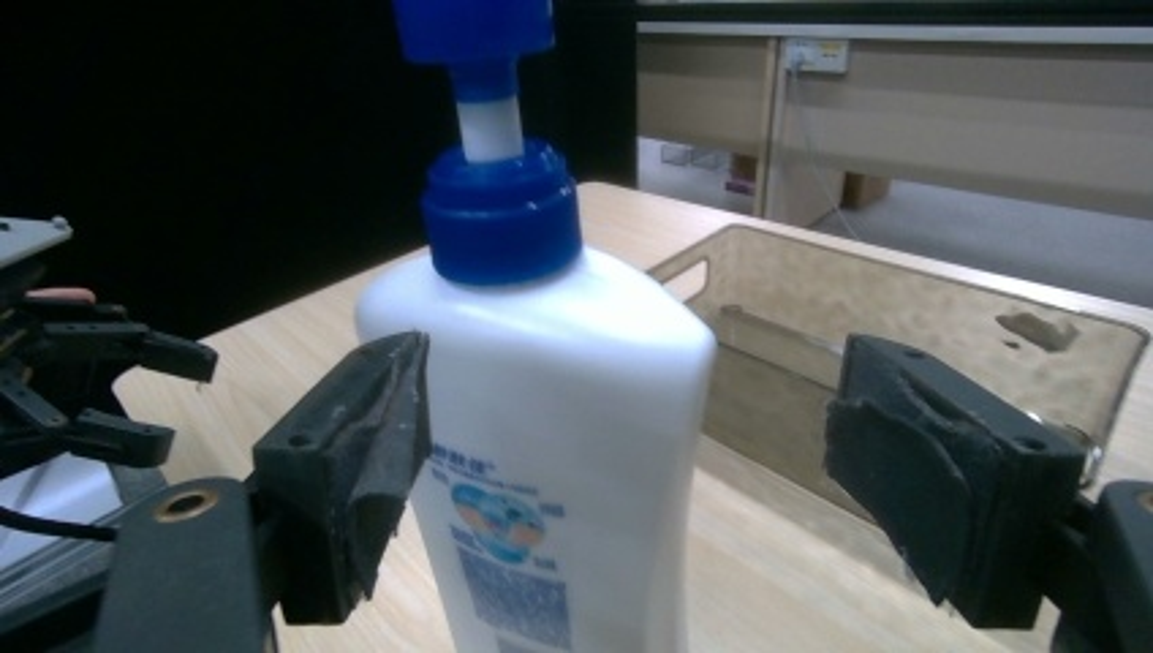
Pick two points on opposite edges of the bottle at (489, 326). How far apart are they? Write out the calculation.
Physical span ~ 8.8 cm
Endpoints: (357, 326), (705, 326)
Span in pixels = 705 - 357 = 348 px
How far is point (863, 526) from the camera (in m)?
0.314
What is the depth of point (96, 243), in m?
1.052
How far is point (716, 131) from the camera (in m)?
1.868
